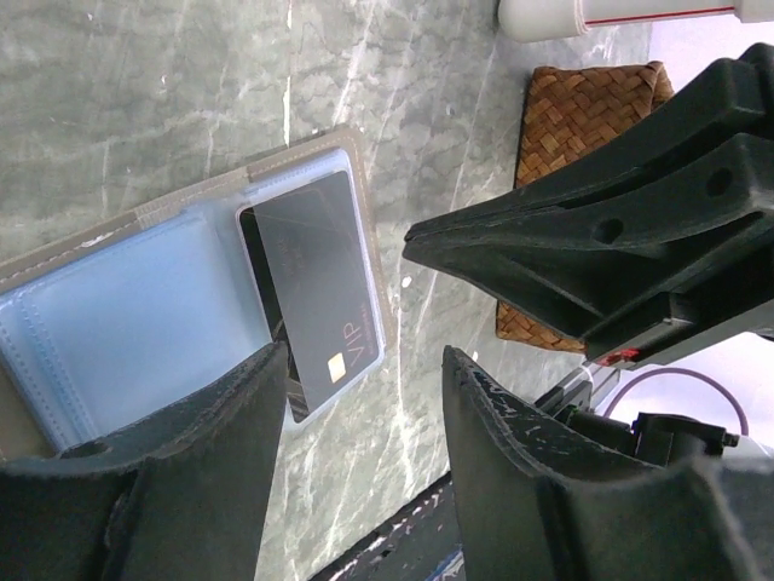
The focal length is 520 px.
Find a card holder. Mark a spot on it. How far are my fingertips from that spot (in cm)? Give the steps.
Where the fingertips would meet: at (364, 355), depth ~ 14.9 cm
Card holder: at (117, 333), depth ~ 13.5 cm
Forward = object depth - fingertip depth = 13.5 - 14.9 = -1.4 cm
Right of the fingertips ~ -6.4 cm
Down from the fingertips ~ -0.7 cm
Total distance = sqrt(forward**2 + right**2 + down**2) = sqrt((-1.4)**2 + (-6.4)**2 + (-0.7)**2) = 6.6 cm
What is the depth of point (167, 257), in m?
0.145
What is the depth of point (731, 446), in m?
0.426
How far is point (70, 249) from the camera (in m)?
0.137
